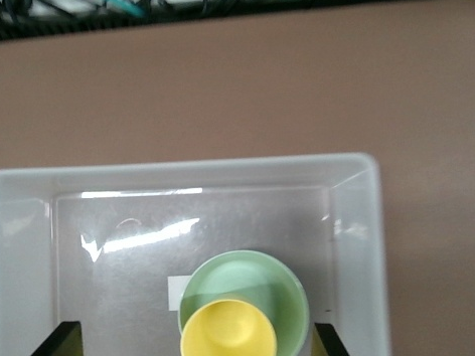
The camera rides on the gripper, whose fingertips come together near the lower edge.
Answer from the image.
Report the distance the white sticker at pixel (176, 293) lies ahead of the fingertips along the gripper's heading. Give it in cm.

23.9 cm

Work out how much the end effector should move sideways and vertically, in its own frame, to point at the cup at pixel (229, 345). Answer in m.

right by 0.017 m and down by 0.084 m

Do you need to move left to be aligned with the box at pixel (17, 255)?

yes

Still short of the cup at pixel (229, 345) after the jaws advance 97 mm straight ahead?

yes

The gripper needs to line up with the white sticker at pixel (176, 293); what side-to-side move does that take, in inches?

left by 1.5 in

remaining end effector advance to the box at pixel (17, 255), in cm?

19.1 cm

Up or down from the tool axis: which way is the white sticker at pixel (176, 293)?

down

